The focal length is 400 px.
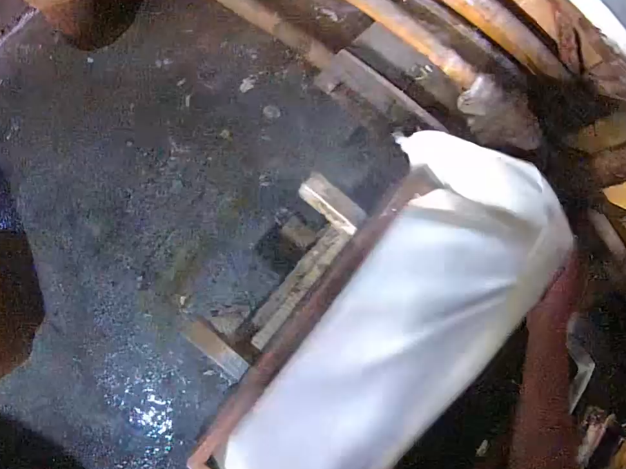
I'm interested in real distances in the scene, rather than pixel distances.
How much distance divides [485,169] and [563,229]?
0.152 m

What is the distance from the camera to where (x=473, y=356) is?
1.517ft

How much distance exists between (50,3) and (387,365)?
5.578ft

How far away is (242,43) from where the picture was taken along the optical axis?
123.6 centimetres

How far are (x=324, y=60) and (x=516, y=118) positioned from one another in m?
0.505

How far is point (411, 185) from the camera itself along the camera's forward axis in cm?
60.9

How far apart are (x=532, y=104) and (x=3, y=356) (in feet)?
5.441

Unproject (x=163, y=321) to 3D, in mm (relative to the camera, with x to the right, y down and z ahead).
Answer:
(-434, 250, 1079)

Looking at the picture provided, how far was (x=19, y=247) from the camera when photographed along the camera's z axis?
3.367ft

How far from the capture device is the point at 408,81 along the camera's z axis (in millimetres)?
972

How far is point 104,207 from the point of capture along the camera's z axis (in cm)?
110.2

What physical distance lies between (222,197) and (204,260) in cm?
19.4

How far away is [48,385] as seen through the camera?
0.961m

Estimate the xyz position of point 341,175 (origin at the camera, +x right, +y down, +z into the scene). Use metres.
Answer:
(0.089, -0.186, 1.237)

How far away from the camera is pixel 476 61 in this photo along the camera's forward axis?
1108 mm

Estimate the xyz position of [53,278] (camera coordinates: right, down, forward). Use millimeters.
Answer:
(-791, 122, 1026)

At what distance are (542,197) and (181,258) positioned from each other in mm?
952

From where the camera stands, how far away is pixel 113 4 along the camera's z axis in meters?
1.131
